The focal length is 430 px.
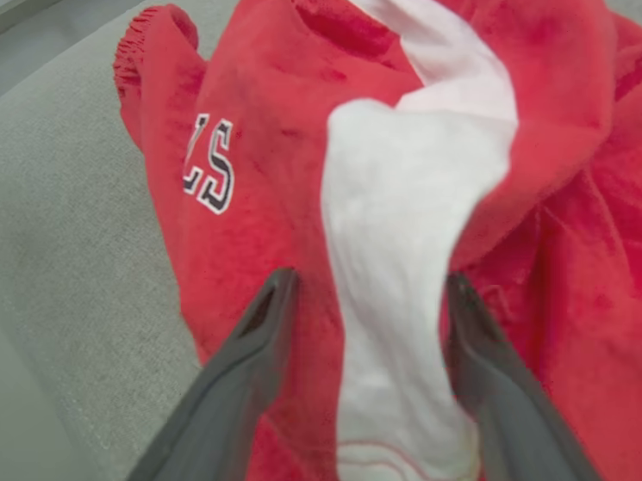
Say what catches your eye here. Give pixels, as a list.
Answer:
- garment [598,213]

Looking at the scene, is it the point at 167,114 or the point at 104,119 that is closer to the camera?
the point at 167,114

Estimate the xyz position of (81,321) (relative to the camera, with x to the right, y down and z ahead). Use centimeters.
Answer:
(-9.3, 3.2, 17.4)

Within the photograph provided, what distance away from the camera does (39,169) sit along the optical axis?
26.0 cm

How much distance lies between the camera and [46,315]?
7.22 inches

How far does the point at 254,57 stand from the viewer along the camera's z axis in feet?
0.447

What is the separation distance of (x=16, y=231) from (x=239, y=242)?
16.5 cm

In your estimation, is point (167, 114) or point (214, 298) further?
point (167, 114)

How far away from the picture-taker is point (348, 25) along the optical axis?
0.535ft

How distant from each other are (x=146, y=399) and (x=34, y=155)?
0.660 ft

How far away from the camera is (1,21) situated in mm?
2353

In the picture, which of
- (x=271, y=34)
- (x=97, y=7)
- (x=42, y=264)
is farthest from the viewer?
(x=97, y=7)

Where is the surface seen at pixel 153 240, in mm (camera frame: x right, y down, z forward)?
(-71, 0, 189)

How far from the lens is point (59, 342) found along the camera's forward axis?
17.1cm

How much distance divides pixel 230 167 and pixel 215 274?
3.2 centimetres

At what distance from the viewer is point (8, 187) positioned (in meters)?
0.259

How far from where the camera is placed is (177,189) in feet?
0.521

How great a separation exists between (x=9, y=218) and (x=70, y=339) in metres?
0.107
